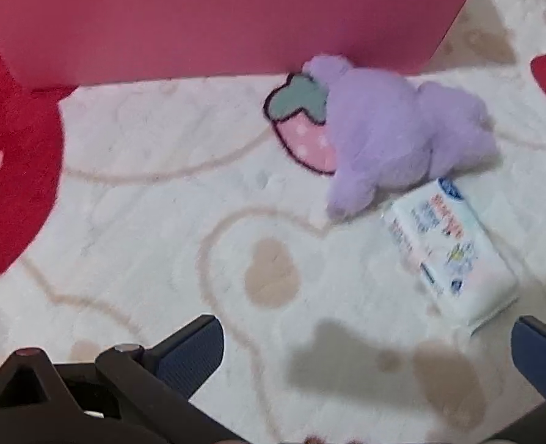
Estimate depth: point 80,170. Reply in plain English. It's 10 inches away.
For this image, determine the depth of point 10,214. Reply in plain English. The depth is 9 inches.
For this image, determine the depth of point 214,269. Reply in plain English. About 9 inches.
